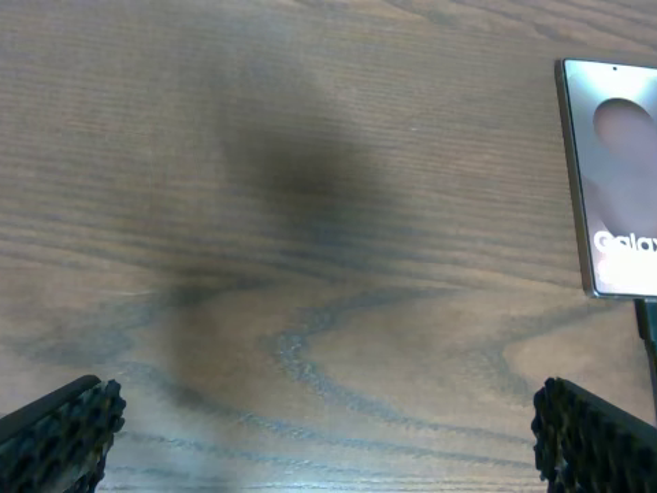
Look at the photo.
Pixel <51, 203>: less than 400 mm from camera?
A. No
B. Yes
B
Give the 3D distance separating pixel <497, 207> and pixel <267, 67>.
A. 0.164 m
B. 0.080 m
A
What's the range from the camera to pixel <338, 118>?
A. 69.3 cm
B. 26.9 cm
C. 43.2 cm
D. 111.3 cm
B
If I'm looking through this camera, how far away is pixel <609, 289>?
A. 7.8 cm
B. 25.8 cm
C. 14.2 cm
B
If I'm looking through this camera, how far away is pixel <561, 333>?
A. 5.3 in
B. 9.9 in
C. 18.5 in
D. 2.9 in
B
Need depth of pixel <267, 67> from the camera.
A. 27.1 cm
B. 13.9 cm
A
